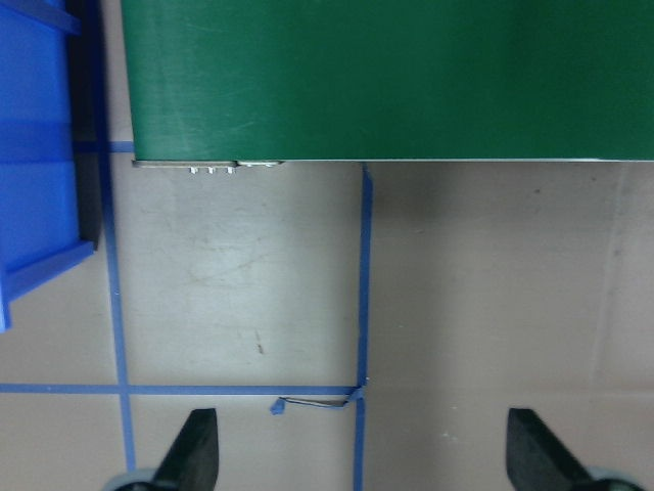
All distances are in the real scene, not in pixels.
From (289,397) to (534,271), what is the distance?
274 mm

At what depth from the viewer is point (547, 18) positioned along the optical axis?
351 mm

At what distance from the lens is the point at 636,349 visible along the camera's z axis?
48.4 cm

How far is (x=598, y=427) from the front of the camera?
0.502m

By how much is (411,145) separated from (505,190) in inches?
5.22

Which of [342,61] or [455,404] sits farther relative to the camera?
[455,404]

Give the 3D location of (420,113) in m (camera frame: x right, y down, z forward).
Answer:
(0.069, -0.102, 0.361)

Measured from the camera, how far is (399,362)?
0.479 metres

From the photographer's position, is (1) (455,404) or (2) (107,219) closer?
(2) (107,219)

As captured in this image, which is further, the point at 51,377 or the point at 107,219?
the point at 51,377

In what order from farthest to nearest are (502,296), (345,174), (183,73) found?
(502,296) > (345,174) > (183,73)

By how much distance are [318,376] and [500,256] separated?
0.708 feet

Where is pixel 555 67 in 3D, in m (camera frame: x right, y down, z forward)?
(0.171, -0.136, 0.357)

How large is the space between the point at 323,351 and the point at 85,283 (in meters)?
0.238

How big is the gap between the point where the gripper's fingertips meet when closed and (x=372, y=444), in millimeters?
370

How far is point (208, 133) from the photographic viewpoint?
36.0cm

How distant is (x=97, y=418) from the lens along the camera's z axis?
483mm

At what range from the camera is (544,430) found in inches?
5.06

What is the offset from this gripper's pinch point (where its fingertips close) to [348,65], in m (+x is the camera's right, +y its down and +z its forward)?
(0.002, -0.193, 0.194)

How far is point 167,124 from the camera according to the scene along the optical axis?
35.7 cm

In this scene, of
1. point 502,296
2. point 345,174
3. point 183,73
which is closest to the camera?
point 183,73

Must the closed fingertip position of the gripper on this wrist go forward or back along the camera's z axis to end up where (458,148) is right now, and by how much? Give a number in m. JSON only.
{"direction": "forward", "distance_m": 0.205}

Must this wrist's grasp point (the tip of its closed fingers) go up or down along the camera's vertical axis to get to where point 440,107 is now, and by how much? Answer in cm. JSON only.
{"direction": "up", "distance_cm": 16.3}

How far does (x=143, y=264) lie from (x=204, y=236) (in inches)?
2.56

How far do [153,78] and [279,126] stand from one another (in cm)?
9.8

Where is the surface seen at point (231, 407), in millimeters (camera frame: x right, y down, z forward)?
(-100, 164, 485)

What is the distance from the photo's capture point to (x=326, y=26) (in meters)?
0.348
